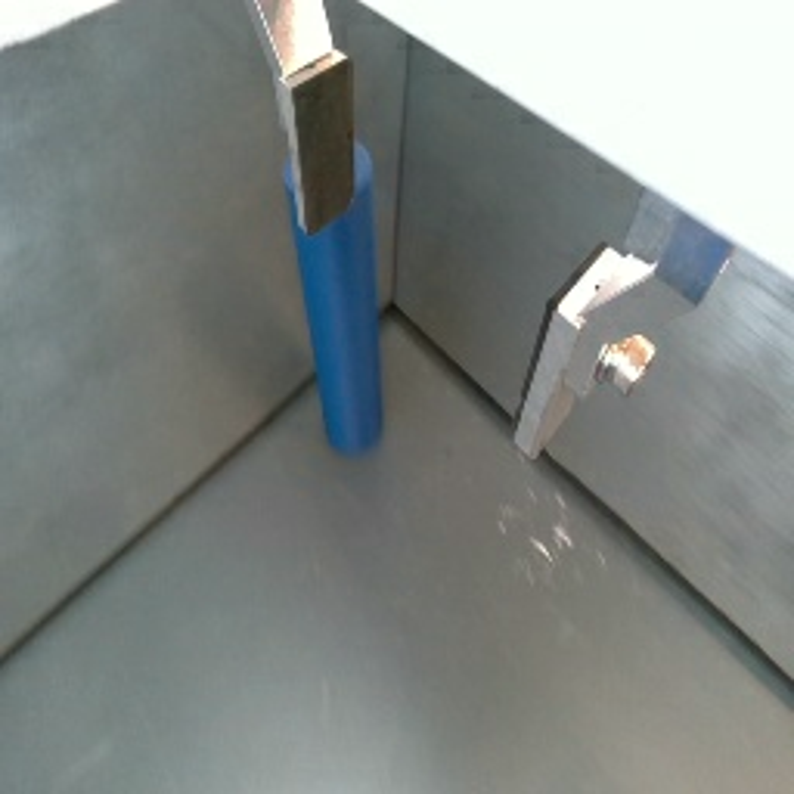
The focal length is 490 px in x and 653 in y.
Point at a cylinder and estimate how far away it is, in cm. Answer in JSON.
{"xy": [336, 262], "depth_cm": 22.8}
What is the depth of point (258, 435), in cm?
33.7
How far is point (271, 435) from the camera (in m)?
0.337
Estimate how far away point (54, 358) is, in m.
0.273
